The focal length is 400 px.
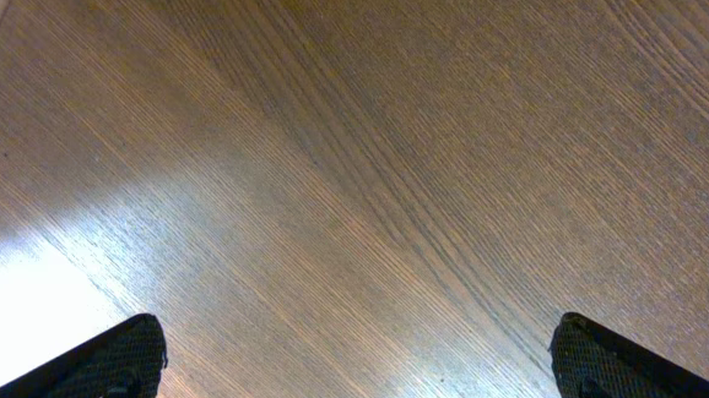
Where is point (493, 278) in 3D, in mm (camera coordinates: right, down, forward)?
(86, 49, 243)

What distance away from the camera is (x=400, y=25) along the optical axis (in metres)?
0.220

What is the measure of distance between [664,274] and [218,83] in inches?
11.34

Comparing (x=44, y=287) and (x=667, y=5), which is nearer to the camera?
(x=667, y=5)

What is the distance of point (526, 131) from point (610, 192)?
0.190 feet

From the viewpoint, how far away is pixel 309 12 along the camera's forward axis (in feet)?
0.750

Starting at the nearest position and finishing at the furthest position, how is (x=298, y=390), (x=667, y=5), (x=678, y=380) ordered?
1. (x=678, y=380)
2. (x=667, y=5)
3. (x=298, y=390)

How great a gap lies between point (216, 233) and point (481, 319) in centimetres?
18.5

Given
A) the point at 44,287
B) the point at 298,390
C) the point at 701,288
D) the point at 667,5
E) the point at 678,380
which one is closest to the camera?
the point at 678,380

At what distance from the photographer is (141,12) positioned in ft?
0.820

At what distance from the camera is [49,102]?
279mm

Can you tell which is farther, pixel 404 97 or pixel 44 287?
pixel 44 287

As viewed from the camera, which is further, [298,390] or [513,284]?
[298,390]

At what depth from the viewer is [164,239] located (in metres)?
0.287

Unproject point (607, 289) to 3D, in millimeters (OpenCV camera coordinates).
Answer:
(150, 54, 231)

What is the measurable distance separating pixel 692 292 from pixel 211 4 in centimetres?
32.8

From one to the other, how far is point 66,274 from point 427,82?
307mm

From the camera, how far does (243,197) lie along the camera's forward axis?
26.6 centimetres

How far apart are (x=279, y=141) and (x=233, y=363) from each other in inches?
6.79

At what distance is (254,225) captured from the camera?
26.9cm

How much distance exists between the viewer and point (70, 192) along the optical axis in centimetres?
29.4

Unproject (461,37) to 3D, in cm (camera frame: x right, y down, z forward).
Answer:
(5.9, -8.9, 21.5)

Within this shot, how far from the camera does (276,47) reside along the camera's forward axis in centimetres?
23.7
